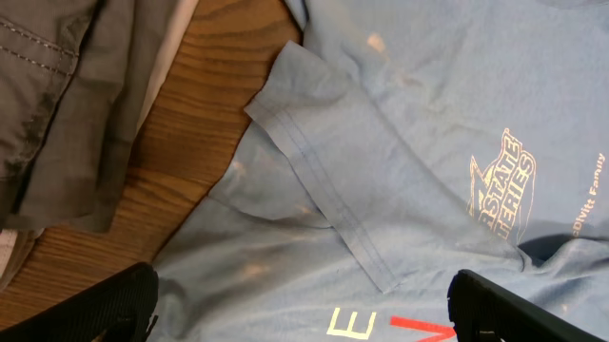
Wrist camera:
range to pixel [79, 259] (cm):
20
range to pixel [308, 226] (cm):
21
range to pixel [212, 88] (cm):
19
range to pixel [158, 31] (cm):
16
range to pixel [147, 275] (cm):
9
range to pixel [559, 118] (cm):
23
